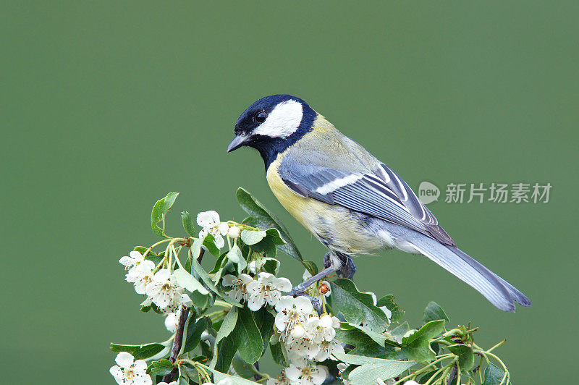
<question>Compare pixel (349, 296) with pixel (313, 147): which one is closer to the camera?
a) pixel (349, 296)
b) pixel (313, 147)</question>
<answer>a</answer>
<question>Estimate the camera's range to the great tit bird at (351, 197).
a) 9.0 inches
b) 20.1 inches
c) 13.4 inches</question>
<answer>c</answer>
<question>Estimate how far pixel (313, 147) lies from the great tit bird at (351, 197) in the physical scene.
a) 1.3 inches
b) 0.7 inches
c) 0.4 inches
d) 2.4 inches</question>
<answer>a</answer>
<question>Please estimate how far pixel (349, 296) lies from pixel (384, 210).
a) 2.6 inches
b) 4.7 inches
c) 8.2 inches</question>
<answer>a</answer>
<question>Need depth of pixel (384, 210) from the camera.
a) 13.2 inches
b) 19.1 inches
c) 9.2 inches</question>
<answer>a</answer>
